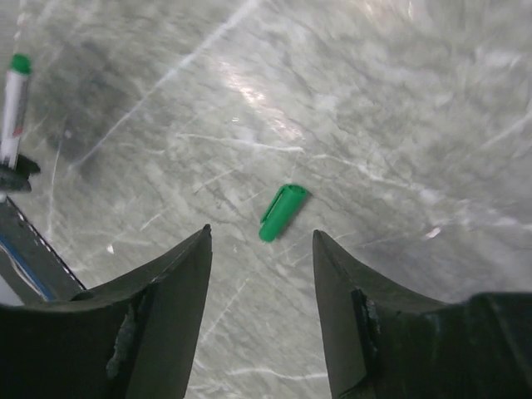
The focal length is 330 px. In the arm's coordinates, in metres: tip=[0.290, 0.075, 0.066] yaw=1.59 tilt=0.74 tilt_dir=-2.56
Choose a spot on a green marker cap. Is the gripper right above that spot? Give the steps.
Green marker cap: at (291, 195)
Spot straight below the gripper: (304, 206)
Gap right in the picture ≈ -0.005 m
Gap up in the picture ≈ 0.008 m
Picture right, in the arm's axes = (cos(yaw), sin(yaw)) = (cos(1.59), sin(1.59)) = (-0.019, 1.000)
Picture up, in the arm's axes = (-sin(yaw), cos(yaw)) = (-1.000, -0.019)
Move = gap right * picture right + gap up * picture up = -0.005 * (-0.019, 1.000) + 0.008 * (-1.000, -0.019) = (-0.008, -0.005) m
Goal = tip + move = (0.290, 0.075) + (-0.008, -0.005) = (0.282, 0.070) m
Distance to move = sqrt((-0.008)^2 + (-0.005)^2) = 0.009 m
Lined up (within 0.02 m)? 0.009 < 0.02, so yes
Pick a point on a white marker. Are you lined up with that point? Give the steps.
White marker: at (17, 79)
Spot straight below the gripper: (304, 206)
Gap right in the picture ≈ -0.155 m
Gap up in the picture ≈ 0.074 m
Picture right, in the arm's axes = (cos(yaw), sin(yaw)) = (cos(1.59), sin(1.59)) = (-0.019, 1.000)
Picture up, in the arm's axes = (-sin(yaw), cos(yaw)) = (-1.000, -0.019)
Move = gap right * picture right + gap up * picture up = -0.155 * (-0.019, 1.000) + 0.074 * (-1.000, -0.019) = (-0.071, -0.156) m
Goal = tip + move = (0.290, 0.075) + (-0.071, -0.156) = (0.219, -0.081) m
Distance to move = sqrt((-0.071)^2 + (-0.156)^2) = 0.171 m
Lined up (within 0.02 m)? 0.171 >= 0.02, so no
